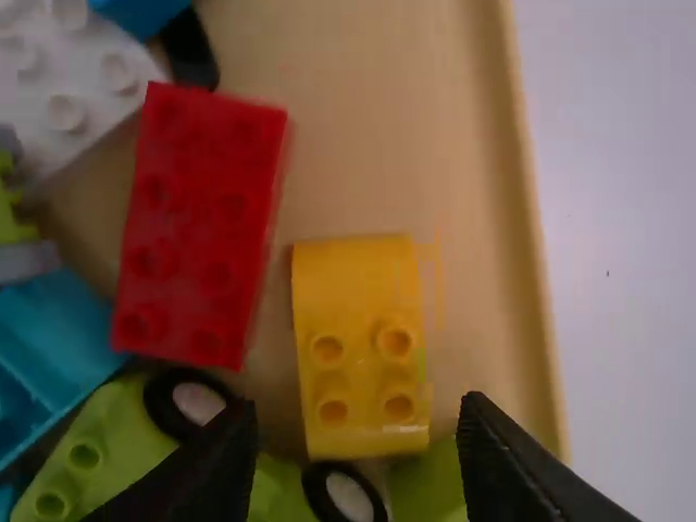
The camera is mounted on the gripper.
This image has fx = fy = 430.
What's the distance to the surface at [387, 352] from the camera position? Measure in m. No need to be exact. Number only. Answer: 0.11
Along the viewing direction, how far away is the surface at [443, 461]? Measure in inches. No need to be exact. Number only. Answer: 5
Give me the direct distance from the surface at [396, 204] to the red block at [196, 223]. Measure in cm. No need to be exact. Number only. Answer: 5
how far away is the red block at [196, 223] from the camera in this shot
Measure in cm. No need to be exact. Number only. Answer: 10
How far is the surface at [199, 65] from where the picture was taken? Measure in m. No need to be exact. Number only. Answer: 0.11
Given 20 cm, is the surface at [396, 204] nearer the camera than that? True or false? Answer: true
